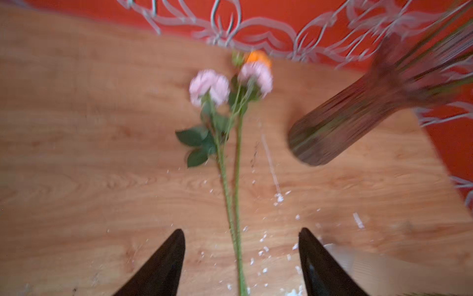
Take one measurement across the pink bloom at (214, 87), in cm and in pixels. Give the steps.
Actual size ~ 7.9 cm
Endpoints: (189, 89), (229, 86)
Size in the image = sqrt((229 - 189)**2 + (89 - 86)**2) = 40 px
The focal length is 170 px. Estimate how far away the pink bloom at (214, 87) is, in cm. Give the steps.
Distance = focal length * actual size / size in the image = 170 * 7.9 / 40 = 33.6 cm
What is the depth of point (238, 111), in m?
0.36
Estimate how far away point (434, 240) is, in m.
0.37
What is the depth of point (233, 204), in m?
0.29
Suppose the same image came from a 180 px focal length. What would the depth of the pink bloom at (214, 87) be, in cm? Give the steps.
Distance = focal length * actual size / size in the image = 180 * 7.9 / 40 = 35.5 cm
